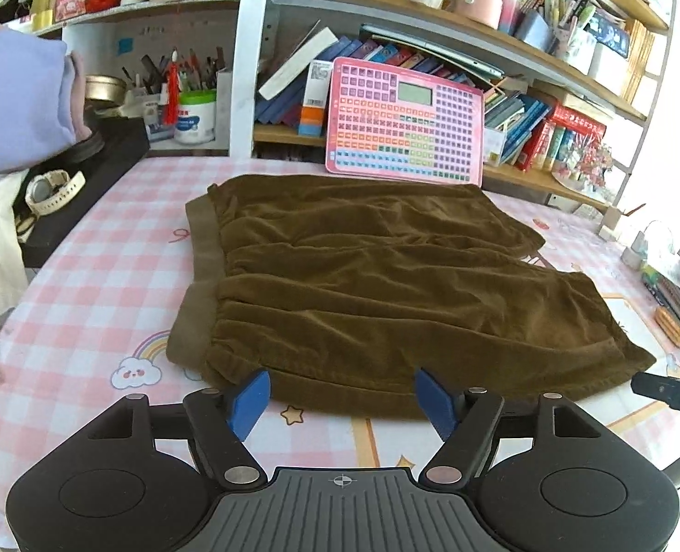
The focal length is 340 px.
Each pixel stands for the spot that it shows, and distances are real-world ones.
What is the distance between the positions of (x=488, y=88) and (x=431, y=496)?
0.768 meters

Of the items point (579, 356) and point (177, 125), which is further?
point (177, 125)

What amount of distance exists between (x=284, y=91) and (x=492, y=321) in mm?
536

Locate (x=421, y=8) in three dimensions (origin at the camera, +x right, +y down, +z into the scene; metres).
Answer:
(0.133, -0.450, 0.437)

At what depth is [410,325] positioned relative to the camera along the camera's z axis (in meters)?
0.257

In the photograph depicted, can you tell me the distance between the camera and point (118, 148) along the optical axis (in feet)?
1.466

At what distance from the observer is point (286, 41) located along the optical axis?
669mm

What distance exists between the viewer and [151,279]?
300 mm

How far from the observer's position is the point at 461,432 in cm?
7.3

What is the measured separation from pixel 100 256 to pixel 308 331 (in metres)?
0.262

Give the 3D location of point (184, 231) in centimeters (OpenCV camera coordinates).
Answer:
(-18.1, -5.2, 37.1)

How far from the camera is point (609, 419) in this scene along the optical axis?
241 mm

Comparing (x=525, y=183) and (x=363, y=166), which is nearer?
(x=363, y=166)

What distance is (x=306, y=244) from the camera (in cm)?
35.3

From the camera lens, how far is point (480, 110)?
1.951ft

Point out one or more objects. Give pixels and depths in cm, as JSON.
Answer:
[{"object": "pink keyboard toy", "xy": [405, 122], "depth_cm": 56.7}, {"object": "waistband", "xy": [200, 273], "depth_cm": 28.9}, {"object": "bookshelf", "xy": [550, 97], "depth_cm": 64.4}, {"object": "brown shorts", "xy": [366, 287], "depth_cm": 30.5}, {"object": "pink checked tabletop", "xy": [103, 278], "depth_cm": 28.9}]

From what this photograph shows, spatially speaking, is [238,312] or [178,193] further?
[178,193]

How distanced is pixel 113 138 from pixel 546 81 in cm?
94.8
